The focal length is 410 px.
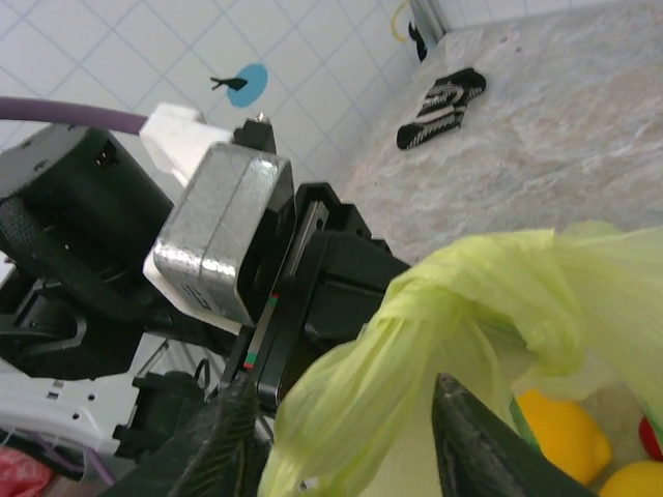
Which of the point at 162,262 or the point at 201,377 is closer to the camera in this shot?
the point at 162,262

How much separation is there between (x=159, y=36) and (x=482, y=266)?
0.644m

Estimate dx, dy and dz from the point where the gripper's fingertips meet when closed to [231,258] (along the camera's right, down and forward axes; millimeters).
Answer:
(-28, -32, 5)

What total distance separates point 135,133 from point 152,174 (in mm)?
547

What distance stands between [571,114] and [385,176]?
0.255m

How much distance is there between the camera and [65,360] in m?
0.221

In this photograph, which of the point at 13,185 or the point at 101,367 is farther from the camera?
the point at 101,367

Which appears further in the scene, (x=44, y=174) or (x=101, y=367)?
(x=101, y=367)

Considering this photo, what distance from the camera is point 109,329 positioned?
21.6 cm

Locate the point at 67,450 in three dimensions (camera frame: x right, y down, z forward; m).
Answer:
(-0.405, 0.306, 0.606)

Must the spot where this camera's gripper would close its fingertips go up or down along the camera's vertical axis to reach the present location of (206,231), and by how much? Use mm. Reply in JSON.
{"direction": "up", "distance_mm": 39}

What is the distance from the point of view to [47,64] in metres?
0.523

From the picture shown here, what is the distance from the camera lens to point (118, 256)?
17.7 cm

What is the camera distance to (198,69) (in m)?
0.621

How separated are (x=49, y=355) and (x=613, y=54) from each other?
63.8cm

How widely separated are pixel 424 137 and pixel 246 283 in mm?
546

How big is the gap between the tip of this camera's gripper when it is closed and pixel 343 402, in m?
0.004

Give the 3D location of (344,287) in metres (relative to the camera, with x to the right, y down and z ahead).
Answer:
(0.003, 0.015, 0.156)

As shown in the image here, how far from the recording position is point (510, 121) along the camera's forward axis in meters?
0.530

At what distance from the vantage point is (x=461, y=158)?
21.40 inches

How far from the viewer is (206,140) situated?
0.123 meters

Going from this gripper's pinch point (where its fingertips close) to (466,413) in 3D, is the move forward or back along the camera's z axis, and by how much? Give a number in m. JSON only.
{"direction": "back", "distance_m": 0.023}

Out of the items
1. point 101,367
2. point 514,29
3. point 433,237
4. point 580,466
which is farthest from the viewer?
point 514,29

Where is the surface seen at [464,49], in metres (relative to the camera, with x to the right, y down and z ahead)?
(0.226, -0.351, 0.705)

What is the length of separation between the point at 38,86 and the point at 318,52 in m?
0.429

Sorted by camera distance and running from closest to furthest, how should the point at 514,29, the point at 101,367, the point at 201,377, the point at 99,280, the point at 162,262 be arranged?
the point at 162,262 < the point at 99,280 < the point at 101,367 < the point at 201,377 < the point at 514,29

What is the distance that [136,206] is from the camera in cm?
17.3
